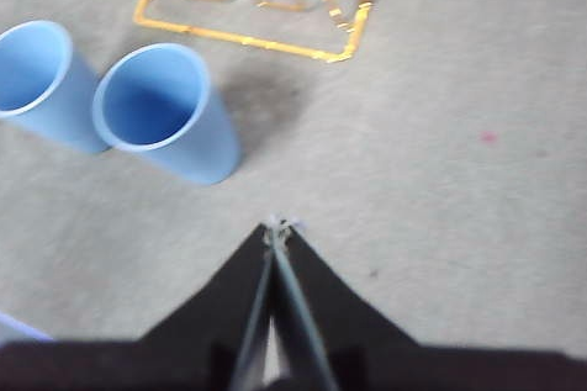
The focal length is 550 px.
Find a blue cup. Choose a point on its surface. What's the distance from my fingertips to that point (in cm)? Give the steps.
Where the fingertips would meet: at (284, 262), depth ≈ 12.3 cm
Blue cup: at (159, 109), depth ≈ 44.6 cm
Ahead = object depth - fingertip depth = 44.6 - 12.3 = 32.3 cm
Right of the fingertips ≈ -9.7 cm
Down from the fingertips ≈ -4.6 cm
Total distance = √(ahead² + right² + down²) = √(32.3² + (-9.7)² + (-4.6)²) = 34.0 cm
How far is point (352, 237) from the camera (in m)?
0.410
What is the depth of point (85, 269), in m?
0.453
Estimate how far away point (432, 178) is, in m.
0.414
